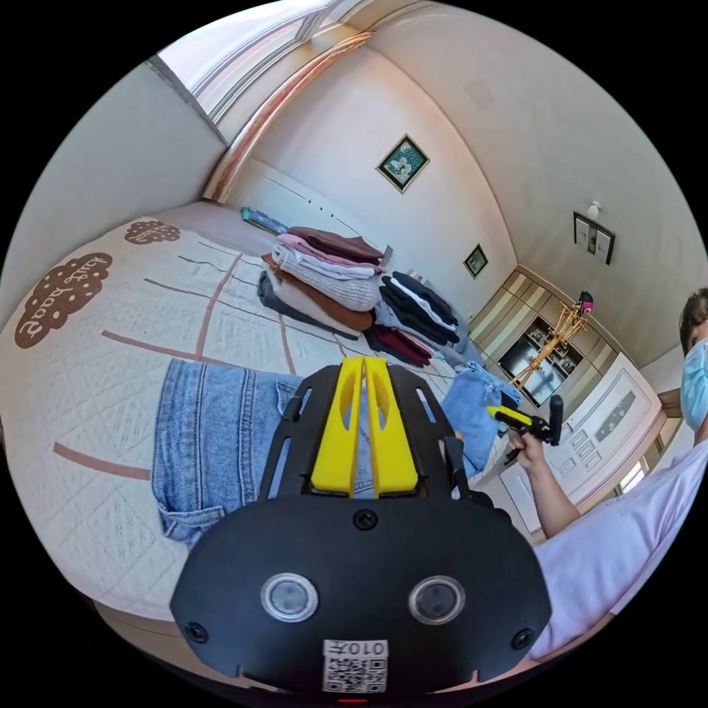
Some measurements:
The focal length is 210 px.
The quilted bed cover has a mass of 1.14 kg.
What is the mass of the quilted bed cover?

The quilted bed cover has a mass of 1.14 kg.

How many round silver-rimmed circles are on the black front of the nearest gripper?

Two circles

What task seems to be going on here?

Folding and stacking clothes

Estimate how far from the lens the point at 316,236 is.

22.8 inches

What distance separates the point at 200,394 from the camera?

9.3 inches

Tell me which of the point at 450,252 and the jeans at 214,435 is more distant from the lens.

the point at 450,252

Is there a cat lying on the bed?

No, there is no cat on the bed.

Which is more close to camera, the point at 488,304 or the point at 376,178?

the point at 376,178

